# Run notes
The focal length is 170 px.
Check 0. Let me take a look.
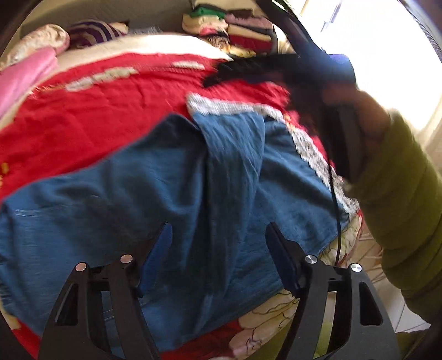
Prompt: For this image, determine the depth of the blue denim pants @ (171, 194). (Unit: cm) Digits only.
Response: 14.8

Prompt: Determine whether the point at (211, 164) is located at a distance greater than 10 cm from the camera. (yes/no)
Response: Yes.

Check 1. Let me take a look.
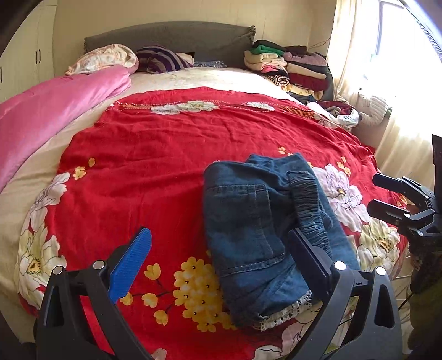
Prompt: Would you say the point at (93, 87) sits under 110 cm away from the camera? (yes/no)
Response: Yes.

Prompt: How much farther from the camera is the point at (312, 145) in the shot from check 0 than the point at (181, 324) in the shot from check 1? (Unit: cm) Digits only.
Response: 15.9

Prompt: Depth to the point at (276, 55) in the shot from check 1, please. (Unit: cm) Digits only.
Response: 133.7

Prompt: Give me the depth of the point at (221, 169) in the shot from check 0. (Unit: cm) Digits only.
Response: 16.4

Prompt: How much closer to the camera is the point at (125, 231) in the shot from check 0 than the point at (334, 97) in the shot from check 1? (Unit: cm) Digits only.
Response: 125.3

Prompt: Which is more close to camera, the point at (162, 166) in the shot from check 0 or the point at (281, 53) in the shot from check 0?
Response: point at (281, 53) in the shot from check 0

